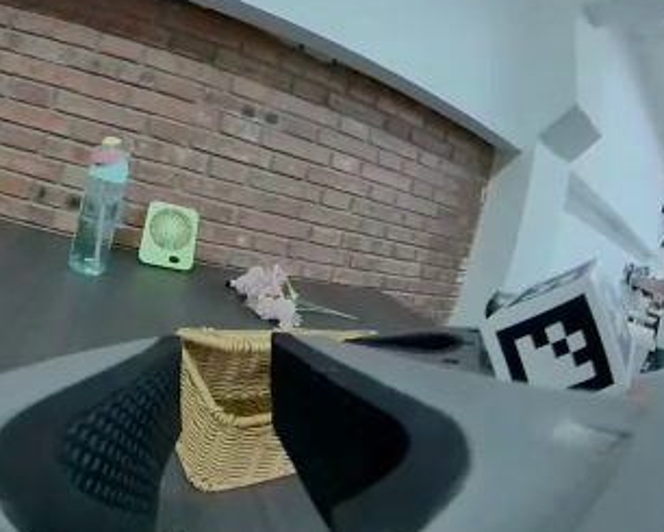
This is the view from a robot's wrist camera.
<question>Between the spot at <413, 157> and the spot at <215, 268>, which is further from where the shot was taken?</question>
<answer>It's the spot at <413, 157>.</answer>
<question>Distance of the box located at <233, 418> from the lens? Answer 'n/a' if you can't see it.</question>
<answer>I'd say 25.3 cm.</answer>
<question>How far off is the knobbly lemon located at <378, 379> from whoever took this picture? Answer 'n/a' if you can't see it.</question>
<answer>n/a</answer>
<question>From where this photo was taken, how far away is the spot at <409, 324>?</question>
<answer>96.0 cm from the camera.</answer>
